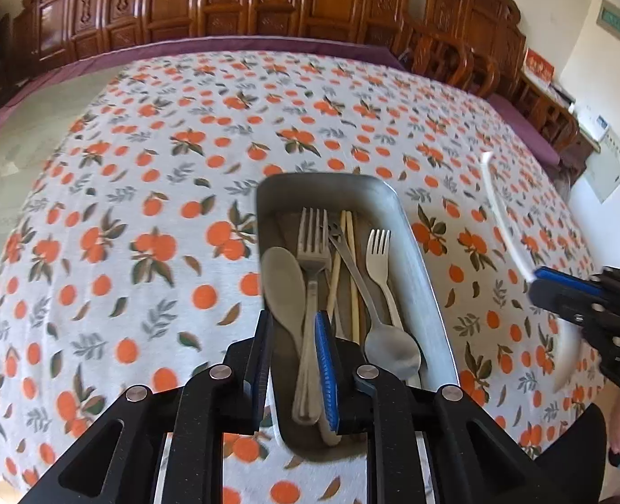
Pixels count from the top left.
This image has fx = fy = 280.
I'm trying to tell which is farther from the camera, the metal fork @ 312,255 or the pale spoon @ 282,277. -> the metal fork
I'm trying to tell which is farther from the camera, the metal spoon @ 390,345 or the white fork @ 379,255. -> the white fork
I'm trying to tell which is farther from the camera, the grey metal tray @ 419,259 or the surface at 334,380. -> the grey metal tray @ 419,259
I'm trying to tell which is farther from the camera, the surface at 483,267 or the surface at 445,91. -> the surface at 445,91
I'm trying to tell which is farther from the camera, the surface at 275,67 or the surface at 487,236. -> the surface at 275,67
I'm trying to tell which is farther from the camera, the surface at 205,43 or the surface at 80,275. -> the surface at 205,43
Compute the norm of the vector from the metal spoon @ 390,345 to the grey metal tray @ 419,259. Use cm. Round it. Spell it out. -> seven centimetres
